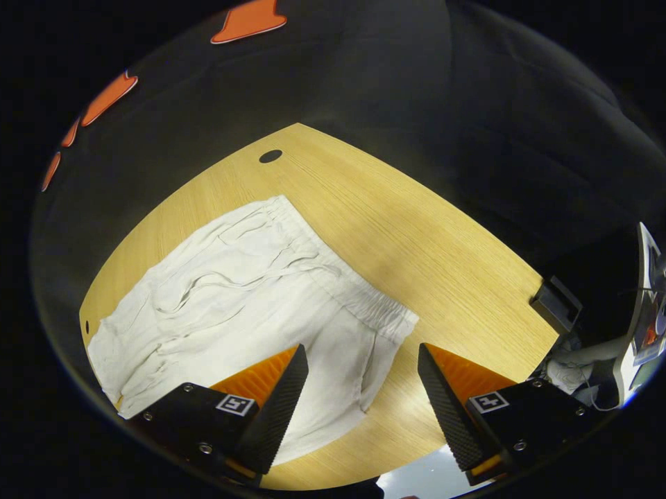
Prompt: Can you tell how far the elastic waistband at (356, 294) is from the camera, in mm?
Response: around 227 millimetres

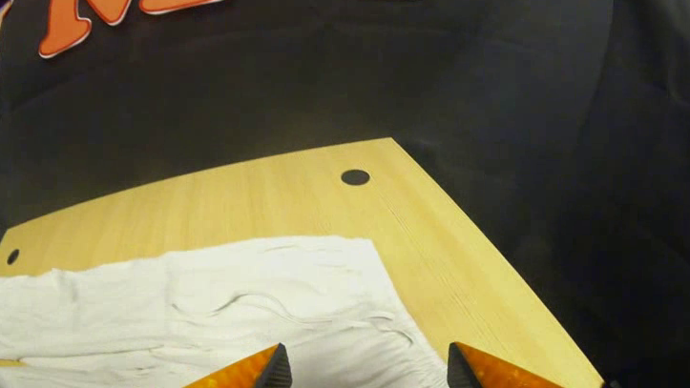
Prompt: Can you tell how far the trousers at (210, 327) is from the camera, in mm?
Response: around 294 millimetres

